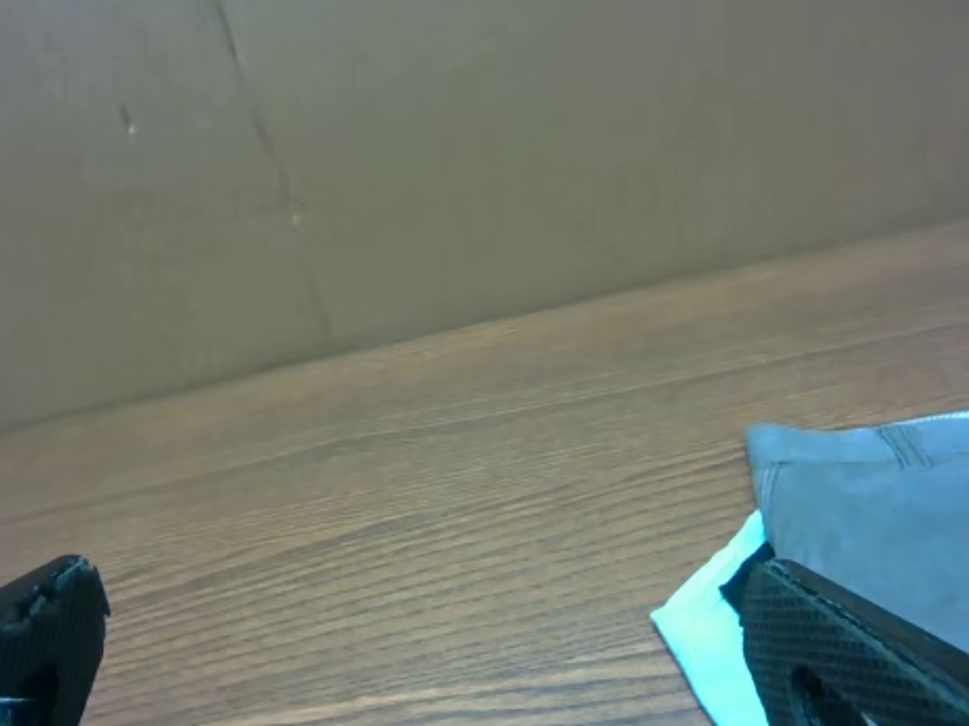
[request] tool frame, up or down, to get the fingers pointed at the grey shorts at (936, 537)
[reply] Down.
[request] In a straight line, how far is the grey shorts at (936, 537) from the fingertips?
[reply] About 312 millimetres.
